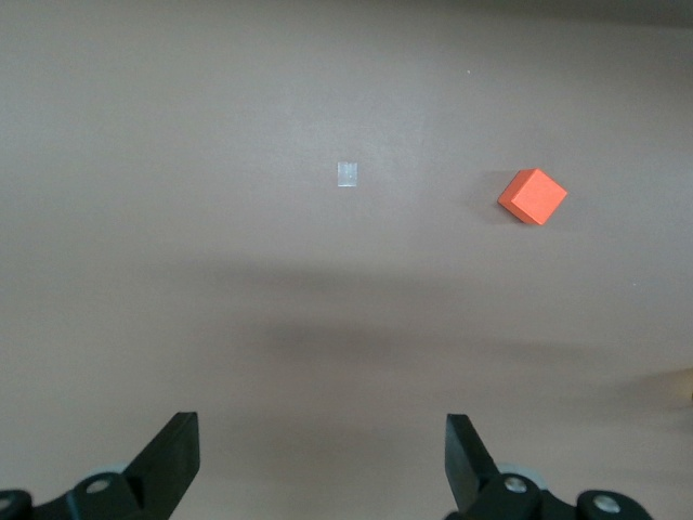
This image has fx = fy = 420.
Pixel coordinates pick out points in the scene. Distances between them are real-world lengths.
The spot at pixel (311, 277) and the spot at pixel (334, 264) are 0.035 metres apart.
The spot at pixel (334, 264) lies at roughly 0.553 metres from the camera.
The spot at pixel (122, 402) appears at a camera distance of 0.579 metres.
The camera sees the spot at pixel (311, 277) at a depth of 0.555 metres.
